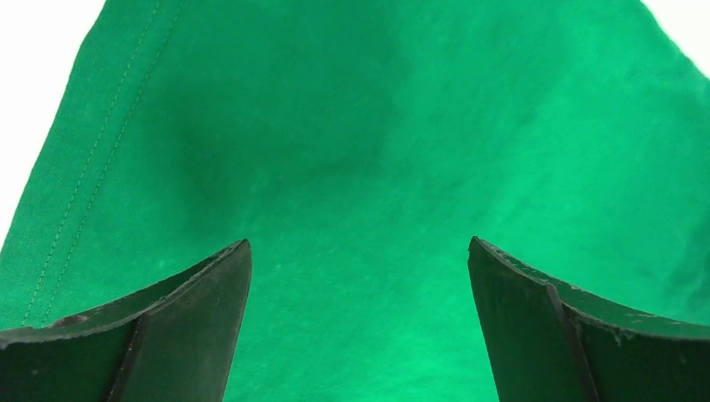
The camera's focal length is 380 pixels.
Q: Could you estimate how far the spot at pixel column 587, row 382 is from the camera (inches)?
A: ~2.7 in
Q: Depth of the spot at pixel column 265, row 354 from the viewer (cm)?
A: ~18.7 cm
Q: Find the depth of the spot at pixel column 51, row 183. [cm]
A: ~13.7 cm
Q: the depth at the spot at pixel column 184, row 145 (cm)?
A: ~14.6 cm
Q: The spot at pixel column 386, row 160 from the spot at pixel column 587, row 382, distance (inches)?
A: ~4.7 in
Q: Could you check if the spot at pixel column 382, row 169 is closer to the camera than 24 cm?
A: Yes
